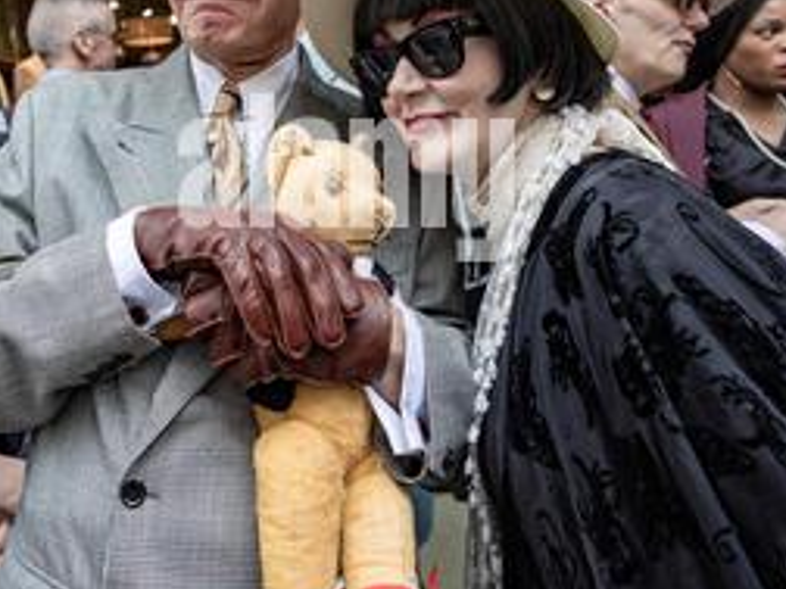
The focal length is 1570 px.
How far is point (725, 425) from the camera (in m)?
1.40
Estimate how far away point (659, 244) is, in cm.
147.6
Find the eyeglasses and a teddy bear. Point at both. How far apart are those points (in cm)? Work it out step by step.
Eyeglasses: at (419, 51), depth ≈ 162.5 cm
Teddy bear: at (332, 450), depth ≈ 152.5 cm
Gap in the image plane ≈ 40.7 cm
Depth gap = 162.5 - 152.5 = 10.0 cm
Distance = sqrt(gap in the image plane^2 + depth gap^2) = sqrt(40.7^2 + 10.0^2) = 41.9 cm
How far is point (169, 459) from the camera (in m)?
1.59
